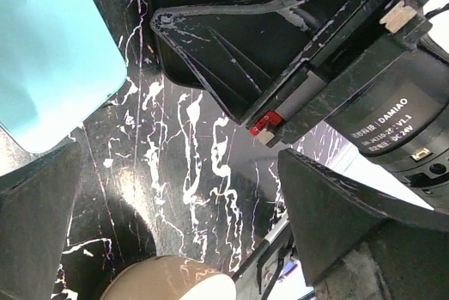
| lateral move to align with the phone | left 7cm |
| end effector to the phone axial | 4cm |
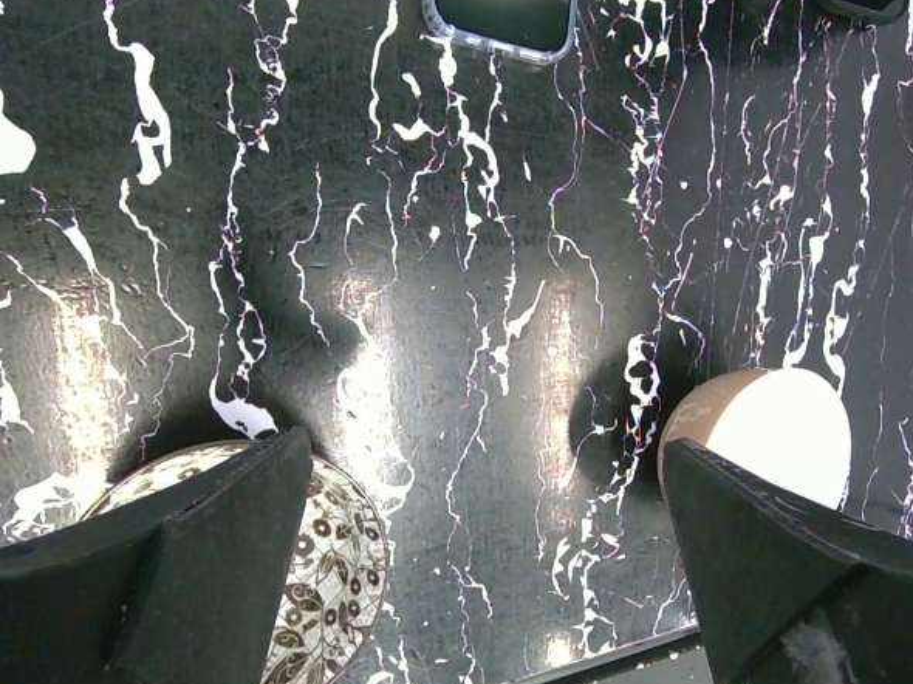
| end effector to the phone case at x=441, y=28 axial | 21cm |
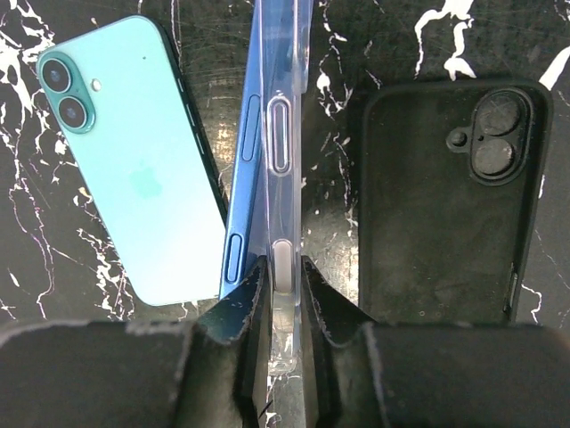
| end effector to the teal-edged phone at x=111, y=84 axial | 8cm |
